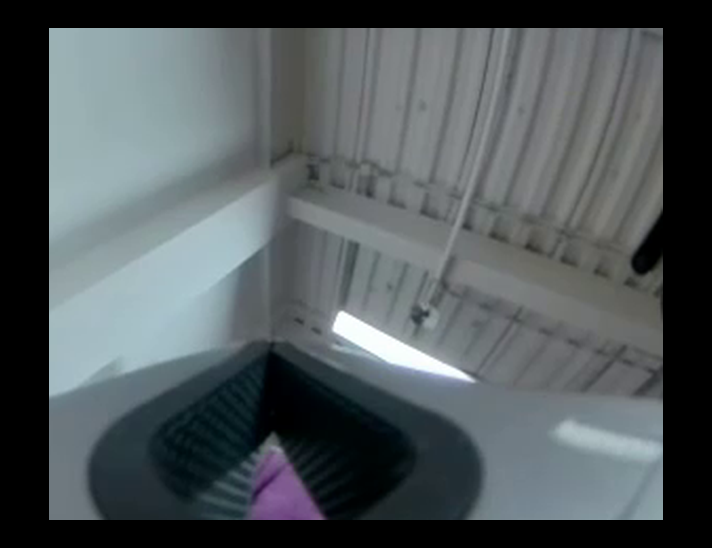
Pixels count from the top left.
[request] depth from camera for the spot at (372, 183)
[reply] 2.18 m
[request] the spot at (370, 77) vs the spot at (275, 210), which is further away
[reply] The spot at (275, 210)
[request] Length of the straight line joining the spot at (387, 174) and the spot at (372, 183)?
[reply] 0.13 m
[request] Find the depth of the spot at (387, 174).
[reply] 2.11 m
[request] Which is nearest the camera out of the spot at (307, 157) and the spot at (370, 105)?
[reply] The spot at (370, 105)
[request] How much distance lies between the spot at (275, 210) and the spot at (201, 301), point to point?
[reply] 0.87 m
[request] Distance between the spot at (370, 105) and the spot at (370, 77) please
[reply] 0.18 m
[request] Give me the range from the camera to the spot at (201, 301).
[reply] 2.16 m
